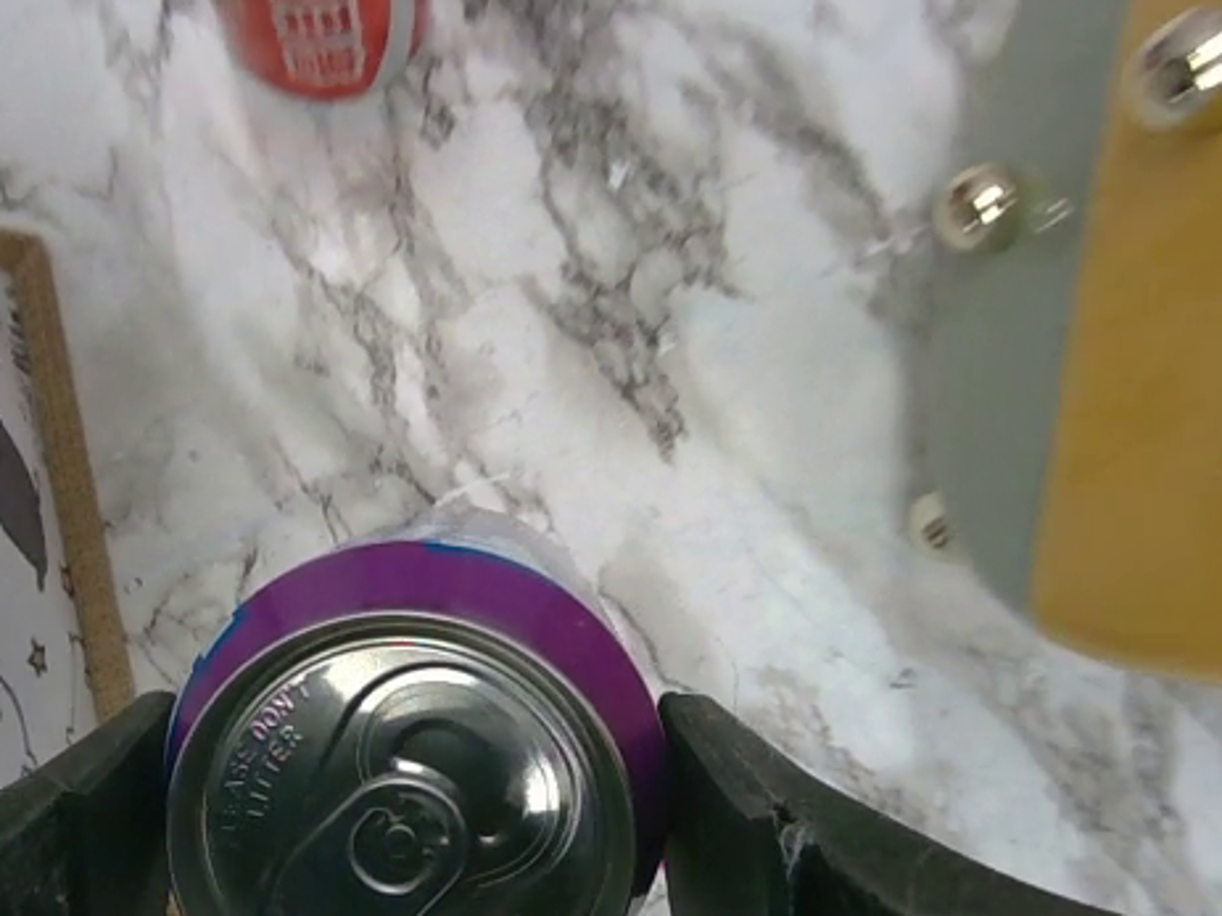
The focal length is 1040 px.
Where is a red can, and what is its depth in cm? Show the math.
Pixel: (323, 22)
Edge pixels: (223, 22), (426, 22)
Size in pixels = 426 − 223 = 203 px
True size ≈ 5.7 cm
Depth = focal length × true size ÷ size in pixels = 1040 × 5.7 ÷ 203 = 29.2 cm
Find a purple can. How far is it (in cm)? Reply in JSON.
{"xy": [418, 748], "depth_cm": 11.9}
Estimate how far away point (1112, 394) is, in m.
0.222
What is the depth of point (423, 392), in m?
0.325
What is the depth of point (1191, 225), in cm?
20.4
